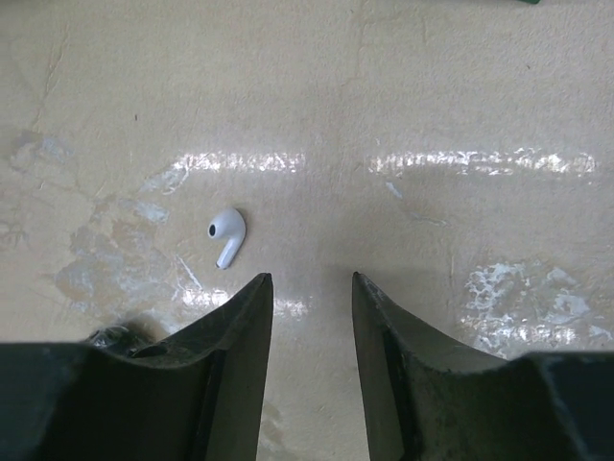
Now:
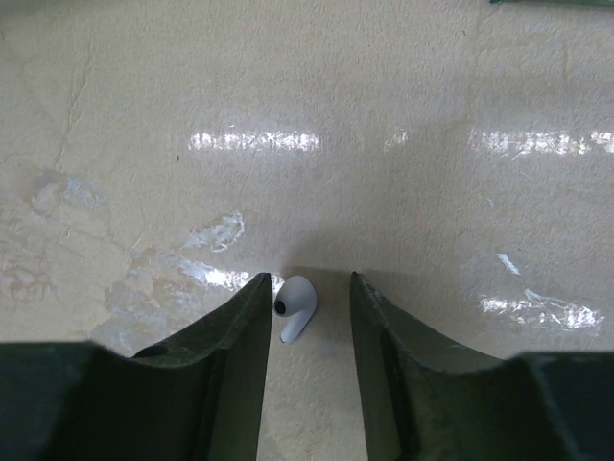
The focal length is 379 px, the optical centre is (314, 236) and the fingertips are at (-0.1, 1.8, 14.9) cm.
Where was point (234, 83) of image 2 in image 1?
[181, 53]
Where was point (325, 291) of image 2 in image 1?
[252, 221]
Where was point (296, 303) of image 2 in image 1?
[226, 228]
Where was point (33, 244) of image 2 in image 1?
[9, 197]
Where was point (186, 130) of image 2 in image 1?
[143, 93]
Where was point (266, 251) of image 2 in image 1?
[206, 190]
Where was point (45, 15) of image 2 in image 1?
[30, 2]
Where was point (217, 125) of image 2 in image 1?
[168, 88]
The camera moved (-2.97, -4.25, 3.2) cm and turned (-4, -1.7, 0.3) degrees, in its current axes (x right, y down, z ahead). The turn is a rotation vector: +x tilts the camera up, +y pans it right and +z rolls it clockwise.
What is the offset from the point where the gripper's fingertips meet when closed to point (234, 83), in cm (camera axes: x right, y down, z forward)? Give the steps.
Same point in image 1: (181, 53)
Lens distortion: small
Without the rotation = (181, 53) rotated by (4, 1.7, -0.3) degrees = (188, 22)
Parallax in y = 22 − 83 = -61 px
Pixels from centre = 22 − 236 = -214 px
Depth = (focal length × move down − pixels from centre × move ahead) ÷ parallax = (379 × (-4.25) − (-214) × 3.2) ÷ (-61) = (-1610.75 − (-684.8)) ÷ (-61) = -925.95 ÷ (-61) = 15.2 cm
Right of the camera = (x − centre x) × depth ÷ focal length = (234 − 314) × 15.2 ÷ 379 = -3.2 cm
Down from the camera = (y − centre y) × depth ÷ focal length = (83 − 236) × 15.2 ÷ 379 = -6.1 cm
Offset = (right, down, depth) − fingertips = (-3.2, -6.1, 15.2) − (-0.1, 1.8, 14.9) = (-3.1, -7.9, 0.3) cm
Is that point where the fingertips would close? no
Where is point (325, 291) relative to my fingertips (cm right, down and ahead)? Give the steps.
Same point in image 1: (252, 221)
Lens distortion: small
Without the rotation = (252, 221) rotated by (4, 1.7, -0.3) degrees = (263, 195)
Parallax in y = 195 − 291 = -96 px
Pixels from centre = 195 − 236 = -41 px
Depth = (focal length × move down − pixels from centre × move ahead) ÷ parallax = (379 × (-4.25) − (-41) × 3.2) ÷ (-96) = (-1610.75 − (-131.2)) ÷ (-96) = -1479.55 ÷ (-96) = 15.4 cm
Right of the camera = (x − centre x) × depth ÷ focal length = (325 − 314) × 15.4 ÷ 379 = 0.4 cm
Down from the camera = (y − centre y) × depth ÷ focal length = (291 − 236) × 15.4 ÷ 379 = 2.2 cm
Offset = (right, down, depth) − fingertips = (0.4, 2.2, 15.4) − (-0.1, 1.8, 14.9) = (0.5, 0.4, 0.5) cm
Is that point where the fingertips would close? yes
